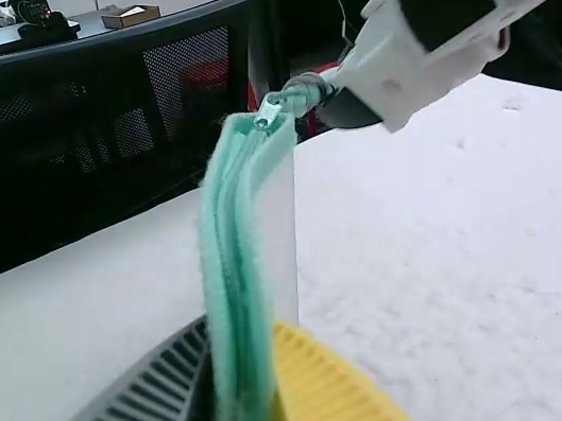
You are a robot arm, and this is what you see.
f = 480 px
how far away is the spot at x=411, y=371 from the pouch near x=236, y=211 246 mm
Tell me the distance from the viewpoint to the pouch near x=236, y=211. 130 mm
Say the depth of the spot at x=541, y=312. 352 mm
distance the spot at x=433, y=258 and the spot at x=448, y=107 319 mm
